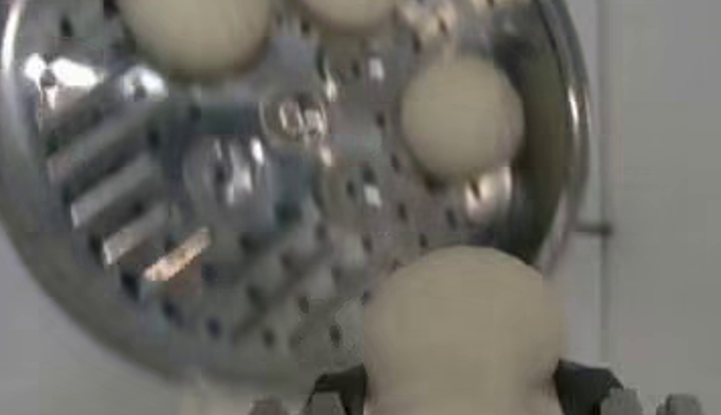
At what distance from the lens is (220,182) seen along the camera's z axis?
0.364 meters

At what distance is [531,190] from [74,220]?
243 millimetres

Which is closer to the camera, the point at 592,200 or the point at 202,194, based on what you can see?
the point at 202,194

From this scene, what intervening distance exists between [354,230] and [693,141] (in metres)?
0.338

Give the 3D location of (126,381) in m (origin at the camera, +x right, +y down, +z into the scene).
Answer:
(-0.154, 0.116, 0.461)

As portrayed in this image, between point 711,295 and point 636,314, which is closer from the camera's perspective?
point 711,295

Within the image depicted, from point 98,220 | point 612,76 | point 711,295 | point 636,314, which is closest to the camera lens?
point 98,220

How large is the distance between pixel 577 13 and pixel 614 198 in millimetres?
194

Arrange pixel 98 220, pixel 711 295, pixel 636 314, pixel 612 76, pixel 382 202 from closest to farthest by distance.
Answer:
pixel 98 220
pixel 382 202
pixel 711 295
pixel 636 314
pixel 612 76

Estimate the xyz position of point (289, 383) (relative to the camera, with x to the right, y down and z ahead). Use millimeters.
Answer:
(-35, 88, 339)

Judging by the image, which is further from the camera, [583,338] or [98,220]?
[583,338]

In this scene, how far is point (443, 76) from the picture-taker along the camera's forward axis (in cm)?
38.9

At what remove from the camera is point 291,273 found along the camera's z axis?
14.40 inches

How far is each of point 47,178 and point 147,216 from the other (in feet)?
0.155

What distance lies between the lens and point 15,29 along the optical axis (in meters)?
0.332

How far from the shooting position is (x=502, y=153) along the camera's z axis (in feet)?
1.266

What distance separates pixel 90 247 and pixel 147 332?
50 mm

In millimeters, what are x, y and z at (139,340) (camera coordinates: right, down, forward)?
(-100, 61, 315)

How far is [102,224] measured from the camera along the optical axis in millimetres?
338

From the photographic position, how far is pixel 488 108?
14.91 inches

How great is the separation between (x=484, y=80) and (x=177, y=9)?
168mm

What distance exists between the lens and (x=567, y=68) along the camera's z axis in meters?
0.380

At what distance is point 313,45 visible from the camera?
0.396 metres
